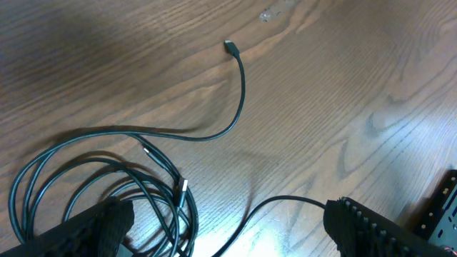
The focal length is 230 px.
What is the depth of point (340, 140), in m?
0.358
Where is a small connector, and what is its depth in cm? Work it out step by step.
Pixel: (232, 50)
Opposite edges: (226, 40), (235, 55)
Size in the image = sqrt((235 - 226)**2 + (55 - 40)**2) = 17 px
Actual size ~ 2.3 cm
Distance = focal length * actual size / size in the image = 230 * 2.3 / 17 = 31.1 cm
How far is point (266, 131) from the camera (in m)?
0.313
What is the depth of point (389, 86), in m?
0.410
